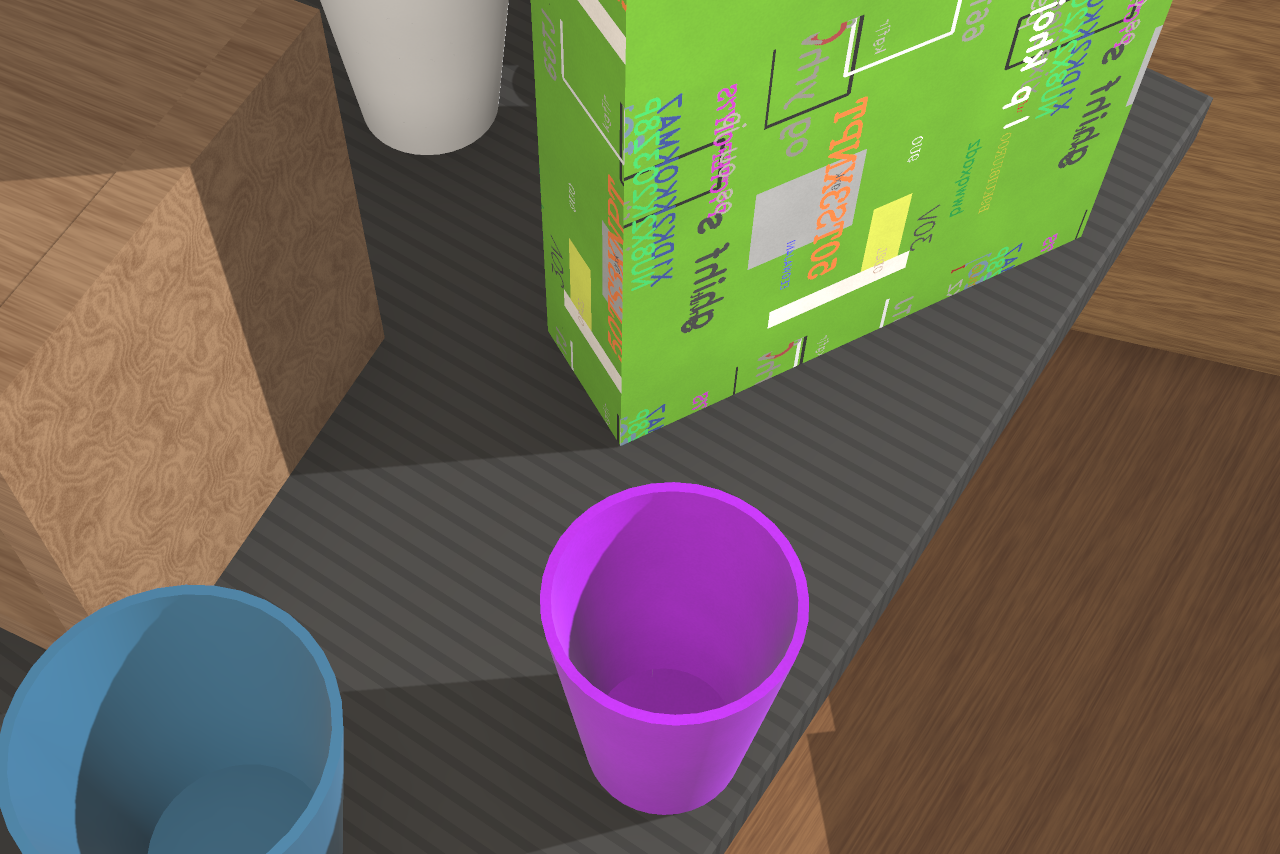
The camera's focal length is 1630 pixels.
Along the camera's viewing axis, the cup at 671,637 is fifty-three centimetres out.
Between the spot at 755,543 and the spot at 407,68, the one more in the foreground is the spot at 755,543.
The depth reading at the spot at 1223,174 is one hundred forty-two centimetres.
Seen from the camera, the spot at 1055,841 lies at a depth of one hundred thirty-seven centimetres.
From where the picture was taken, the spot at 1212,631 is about one hundred forty-seven centimetres away.
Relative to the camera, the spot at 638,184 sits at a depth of forty-seven centimetres.
